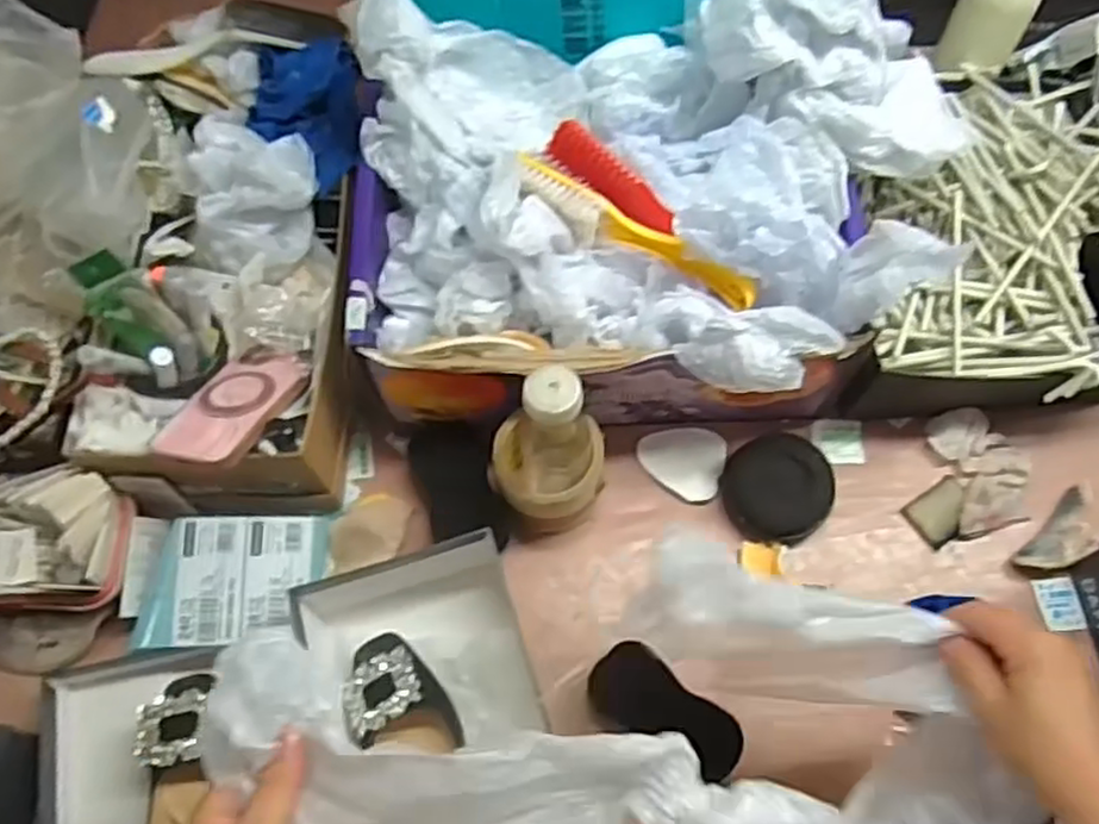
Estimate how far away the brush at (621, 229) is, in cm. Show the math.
Opposite edges: (520, 172), (751, 308)
Real span parallel to the image plane ~ 21.0 cm
Apparent span = sqrt((751 - 520)**2 + (308 - 172)**2) = 268 px
Focal length ~ 800 px
Depth = focal length * real span / apparent span = 800 * 21.0 / 268 = 62.7 cm
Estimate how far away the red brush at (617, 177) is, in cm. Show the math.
Opposite edges: (553, 133), (674, 229)
Real span parallel to the image plane ~ 12.2 cm
Apparent span = sqrt((674 - 553)**2 + (229 - 133)**2) = 154 px
Depth = focal length * real span / apparent span = 800 * 12.2 / 154 = 63.4 cm
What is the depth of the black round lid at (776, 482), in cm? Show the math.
Opposite edges: (717, 489), (836, 489)
Real span parallel to the image plane ~ 10.2 cm
Apparent span = 836 - 717 = 119 px
Depth = focal length * real span / apparent span = 800 * 10.2 / 119 = 68.6 cm
